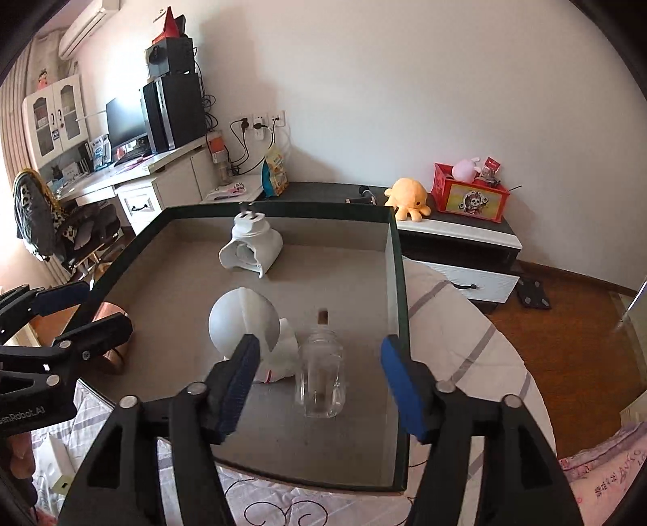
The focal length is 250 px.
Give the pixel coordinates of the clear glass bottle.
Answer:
(320,372)

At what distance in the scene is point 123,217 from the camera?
166.8 cm

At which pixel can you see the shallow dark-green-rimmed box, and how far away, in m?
[398, 308], 0.158 m

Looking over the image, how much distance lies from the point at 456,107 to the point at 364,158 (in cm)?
52.9

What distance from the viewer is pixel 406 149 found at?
1013 mm

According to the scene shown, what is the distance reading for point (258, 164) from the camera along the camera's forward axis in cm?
118.8

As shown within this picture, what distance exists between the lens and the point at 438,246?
0.94 m

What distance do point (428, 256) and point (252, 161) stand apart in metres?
0.98

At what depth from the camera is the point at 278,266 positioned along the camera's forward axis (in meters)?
0.26

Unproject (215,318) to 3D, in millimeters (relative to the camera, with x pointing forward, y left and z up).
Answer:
(135, 60, -24)

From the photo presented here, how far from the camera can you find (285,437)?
0.14m

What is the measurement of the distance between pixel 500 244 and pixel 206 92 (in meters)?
1.58

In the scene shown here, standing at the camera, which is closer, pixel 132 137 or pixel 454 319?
pixel 454 319

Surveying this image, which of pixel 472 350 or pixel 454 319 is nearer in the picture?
pixel 472 350

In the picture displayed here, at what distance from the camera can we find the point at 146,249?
0.805ft

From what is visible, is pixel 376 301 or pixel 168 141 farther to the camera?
pixel 168 141

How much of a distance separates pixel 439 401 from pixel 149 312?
0.866 ft

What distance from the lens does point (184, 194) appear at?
0.96 m

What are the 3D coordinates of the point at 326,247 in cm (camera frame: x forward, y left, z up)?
(27.8, -0.9, 3.3)
